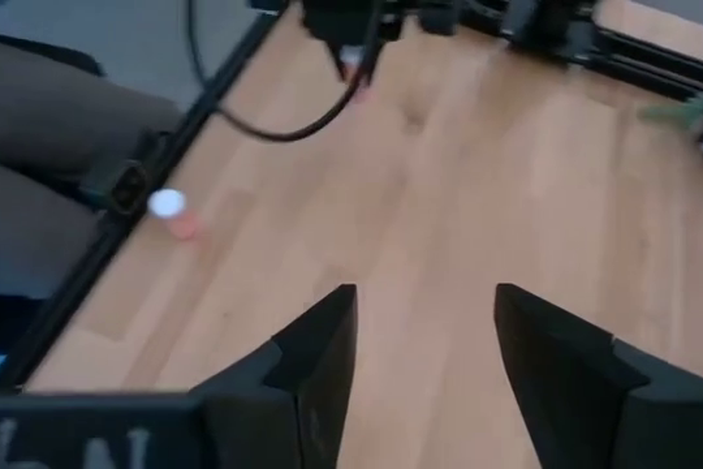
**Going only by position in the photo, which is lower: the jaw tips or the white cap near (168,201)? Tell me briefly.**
In the photo, the jaw tips appear lower than the white cap near (168,201).

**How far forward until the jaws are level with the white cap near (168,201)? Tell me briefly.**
About 0.258 metres, forward only.

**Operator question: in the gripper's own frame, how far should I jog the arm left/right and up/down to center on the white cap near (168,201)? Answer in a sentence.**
Move 0.204 metres left and 0.048 metres down.

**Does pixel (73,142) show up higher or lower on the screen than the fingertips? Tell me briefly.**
Pixel (73,142) is higher in the photo.

